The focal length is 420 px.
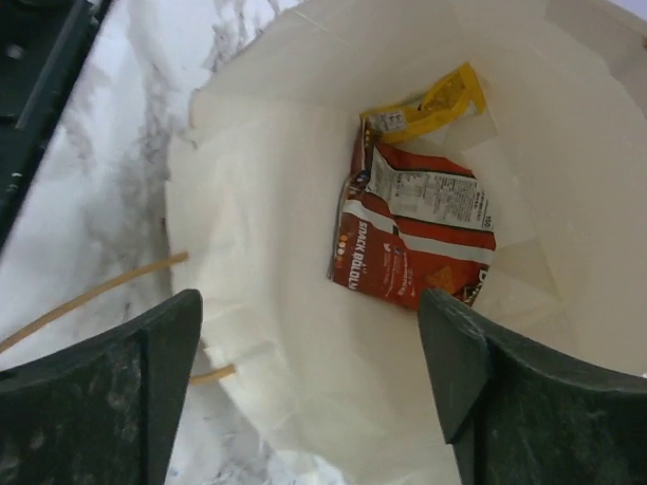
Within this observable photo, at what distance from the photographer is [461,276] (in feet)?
1.318

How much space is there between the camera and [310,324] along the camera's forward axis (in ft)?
1.072

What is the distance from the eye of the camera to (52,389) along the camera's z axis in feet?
0.222

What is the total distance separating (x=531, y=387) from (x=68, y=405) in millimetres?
80

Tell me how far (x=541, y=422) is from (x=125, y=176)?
26.3 cm

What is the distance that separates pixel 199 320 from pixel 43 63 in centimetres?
20.2

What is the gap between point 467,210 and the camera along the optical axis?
403 mm

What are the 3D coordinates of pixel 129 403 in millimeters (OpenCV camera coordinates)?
(-44, 36, 94)

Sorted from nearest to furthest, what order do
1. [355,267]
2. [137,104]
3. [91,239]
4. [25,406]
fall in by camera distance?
[25,406]
[91,239]
[137,104]
[355,267]

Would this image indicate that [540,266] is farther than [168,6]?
Yes

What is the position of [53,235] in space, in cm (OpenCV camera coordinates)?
(-14.8, -0.4, 22.8)

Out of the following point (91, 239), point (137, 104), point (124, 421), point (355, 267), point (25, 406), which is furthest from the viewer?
point (355, 267)

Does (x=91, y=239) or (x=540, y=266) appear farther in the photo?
(x=540, y=266)

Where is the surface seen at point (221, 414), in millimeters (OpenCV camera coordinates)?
(-65, 110, 266)

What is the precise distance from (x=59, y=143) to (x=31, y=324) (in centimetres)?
10.5

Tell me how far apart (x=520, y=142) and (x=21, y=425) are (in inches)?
14.87

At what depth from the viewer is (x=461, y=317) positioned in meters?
0.110

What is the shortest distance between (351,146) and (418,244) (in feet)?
0.375

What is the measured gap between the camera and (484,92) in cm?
36.4

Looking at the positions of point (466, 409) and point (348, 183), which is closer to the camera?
point (466, 409)

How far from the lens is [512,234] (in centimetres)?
39.7

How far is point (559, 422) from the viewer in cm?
6.2

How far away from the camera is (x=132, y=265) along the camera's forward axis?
0.252 m
